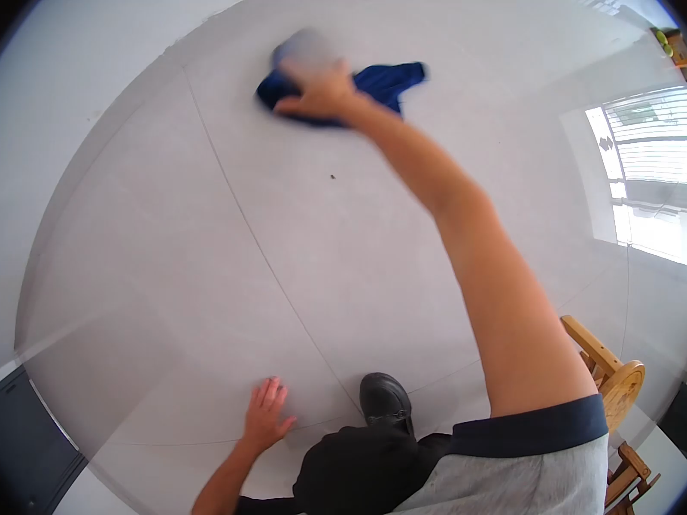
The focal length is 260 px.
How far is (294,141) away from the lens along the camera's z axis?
0.376 metres

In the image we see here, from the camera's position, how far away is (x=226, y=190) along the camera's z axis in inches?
15.58

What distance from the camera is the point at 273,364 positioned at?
0.457m

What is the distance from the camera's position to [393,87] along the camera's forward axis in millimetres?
333

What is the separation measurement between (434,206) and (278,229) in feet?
0.825

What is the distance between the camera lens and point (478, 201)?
0.194m

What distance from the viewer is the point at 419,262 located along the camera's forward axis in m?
0.416

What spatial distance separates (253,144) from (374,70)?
0.225 metres

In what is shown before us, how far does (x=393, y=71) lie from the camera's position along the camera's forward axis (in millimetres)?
329

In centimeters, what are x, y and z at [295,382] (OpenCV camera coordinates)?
(-9.2, 23.7, 45.7)

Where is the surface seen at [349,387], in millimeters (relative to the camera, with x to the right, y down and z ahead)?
(10, 247, 456)

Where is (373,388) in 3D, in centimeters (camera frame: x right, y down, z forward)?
(5.2, 22.9, 41.9)

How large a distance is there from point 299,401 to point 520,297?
452 millimetres

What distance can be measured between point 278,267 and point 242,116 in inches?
10.24

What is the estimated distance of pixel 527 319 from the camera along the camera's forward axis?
0.455 feet

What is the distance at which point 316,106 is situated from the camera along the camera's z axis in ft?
1.004

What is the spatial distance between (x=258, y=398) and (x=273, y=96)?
522mm
